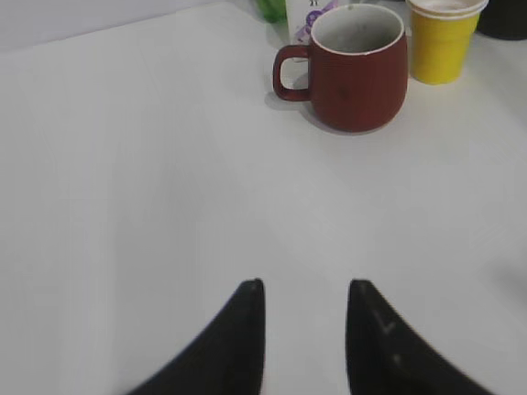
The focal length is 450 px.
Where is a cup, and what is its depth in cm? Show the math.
Position in the image: (359, 101)
Edges: (273, 67), (407, 67)
Span in the image = 407 - 273 = 134 px
Actual span ≈ 11.5 cm
Distance = focal length * actual span / span in the image = 450 * 11.5 / 134 = 38.6 cm
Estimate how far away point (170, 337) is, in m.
0.30
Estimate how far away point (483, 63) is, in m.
0.45
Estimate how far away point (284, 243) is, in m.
0.34
